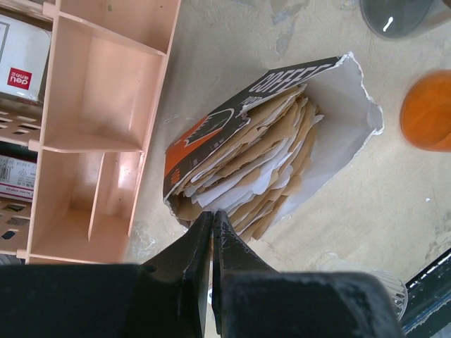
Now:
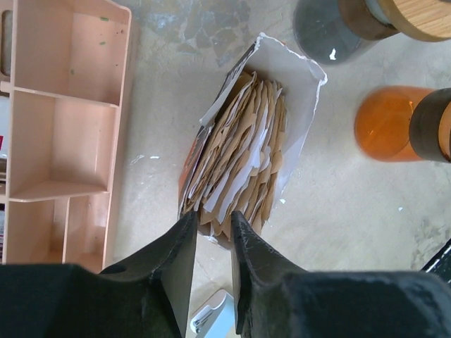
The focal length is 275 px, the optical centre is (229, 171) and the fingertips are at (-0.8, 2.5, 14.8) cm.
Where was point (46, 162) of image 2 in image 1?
[77, 108]
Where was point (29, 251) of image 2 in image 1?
[54, 207]
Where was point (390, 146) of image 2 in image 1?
[432, 135]
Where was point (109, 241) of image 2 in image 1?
[136, 206]
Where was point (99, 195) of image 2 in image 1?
[128, 153]
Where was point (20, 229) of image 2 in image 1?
[49, 183]
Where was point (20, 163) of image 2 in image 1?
[54, 107]
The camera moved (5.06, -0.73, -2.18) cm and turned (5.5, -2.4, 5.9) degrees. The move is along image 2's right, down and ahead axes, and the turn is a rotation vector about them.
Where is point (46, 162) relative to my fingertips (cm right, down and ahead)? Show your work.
In image 1: (77, 108)
Lens distortion: small
Without the rotation = (77, 108) rotated by (-5.5, 2.4, -5.9) degrees = (90, 151)
Disparity in x = 90 - 46 = 44 px
Pixels from centre = 90 - 229 = -139 px
Depth = (focal length * move right - pixels from centre * move ahead) / disparity = (275 * 5.06 - (-139) * (-2.18)) / 44 = (1391.5 - 303.02) / 44 = 1088.48 / 44 = 24.7 cm
Right of the camera ≈ -16.6 cm
Down from the camera ≈ -0.8 cm
Offset = (right, down, depth) - fingertips = (-16.6, -0.8, 24.7) - (-0.8, 2.5, 14.8) = (-15.8, -3.3, 9.9) cm
Would the fingertips close on that exact spot? no
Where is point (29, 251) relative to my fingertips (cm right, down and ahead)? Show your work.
In image 1: (54, 207)
Lens distortion: small
Without the rotation = (54, 207) rotated by (-5.5, 2.4, -5.9) degrees = (72, 250)
Disparity in x = 72 - 29 = 43 px
Pixels from centre = 72 - 229 = -157 px
Depth = (focal length * move right - pixels from centre * move ahead) / disparity = (275 * 5.06 - (-157) * (-2.18)) / 43 = (1391.5 - 342.26) / 43 = 1049.24 / 43 = 24.4 cm
Right of the camera ≈ -18.0 cm
Down from the camera ≈ 7.2 cm
Offset = (right, down, depth) - fingertips = (-18.0, 7.2, 24.4) - (-0.8, 2.5, 14.8) = (-17.2, 4.7, 9.6) cm
Would the fingertips close on that exact spot? no
